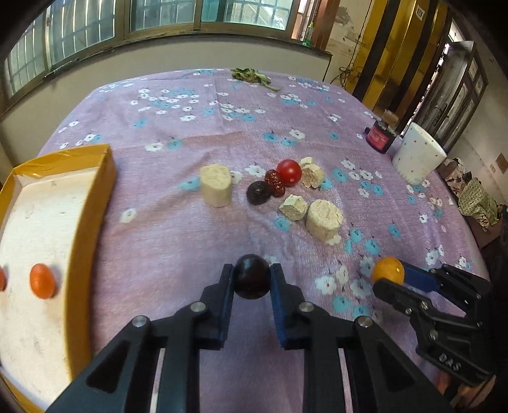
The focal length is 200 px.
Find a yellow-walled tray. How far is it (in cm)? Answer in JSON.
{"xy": [95, 203], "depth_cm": 14.6}
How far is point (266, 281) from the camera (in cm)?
11.3
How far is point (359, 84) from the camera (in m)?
1.028
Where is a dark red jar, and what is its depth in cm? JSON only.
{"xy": [380, 137], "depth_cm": 31.0}
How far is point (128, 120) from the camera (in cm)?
26.8
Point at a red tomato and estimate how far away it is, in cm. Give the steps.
Location: (289, 172)
Opposite edges: (282, 160), (296, 184)
Size in pixels = √((296 - 282)² + (184 - 160)²) = 28 px
Actual size ≈ 3.1 cm
Distance from the camera = focal length × actual size / size in pixels = 200 × 3.1 / 28 = 22.1 cm
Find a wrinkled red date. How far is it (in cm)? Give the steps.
Location: (275, 183)
Opposite edges: (267, 171), (281, 195)
Size in pixels = √((281 - 267)² + (195 - 171)²) = 28 px
Actual size ≈ 3.0 cm
Distance from the camera = focal length × actual size / size in pixels = 200 × 3.0 / 28 = 21.4 cm
